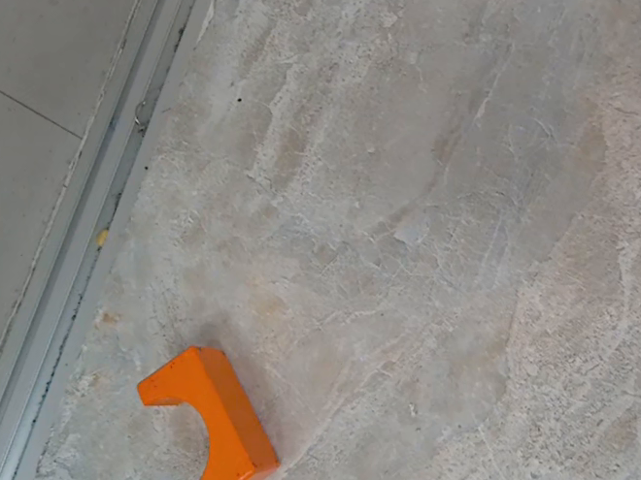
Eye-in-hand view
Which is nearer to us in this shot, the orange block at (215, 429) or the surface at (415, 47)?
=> The orange block at (215, 429)
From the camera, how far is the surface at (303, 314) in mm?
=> About 324 millimeters
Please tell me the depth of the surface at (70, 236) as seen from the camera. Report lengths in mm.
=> About 402 millimeters
